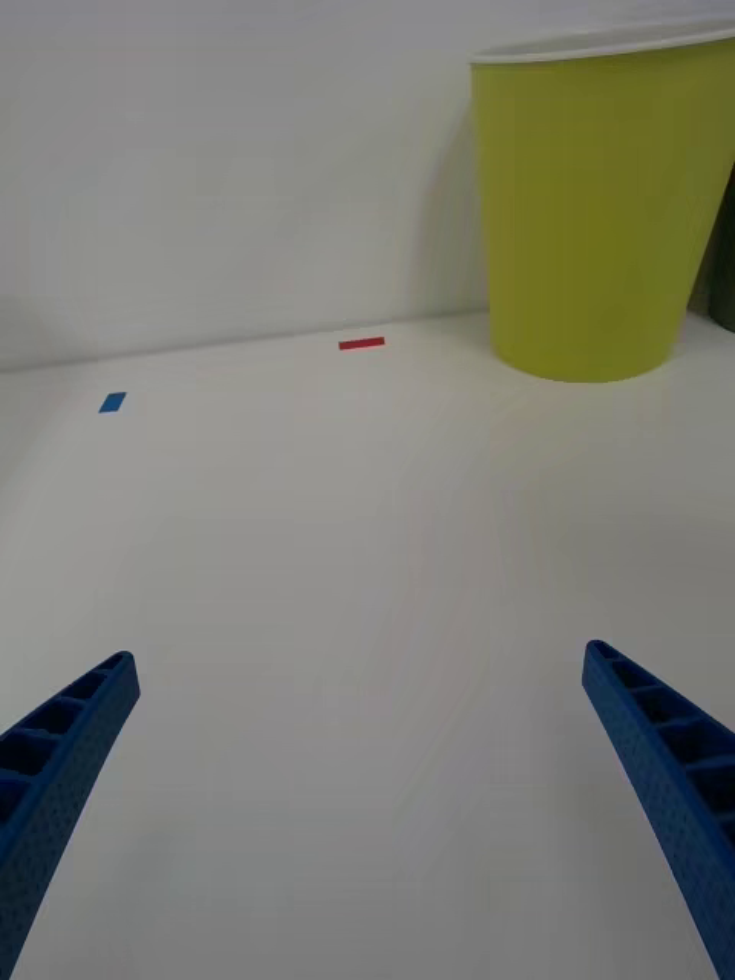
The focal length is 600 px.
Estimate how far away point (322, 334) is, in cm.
63.8
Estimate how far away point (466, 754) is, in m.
0.258
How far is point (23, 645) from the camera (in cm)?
32.8
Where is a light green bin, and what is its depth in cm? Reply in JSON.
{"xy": [597, 215], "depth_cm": 39.8}
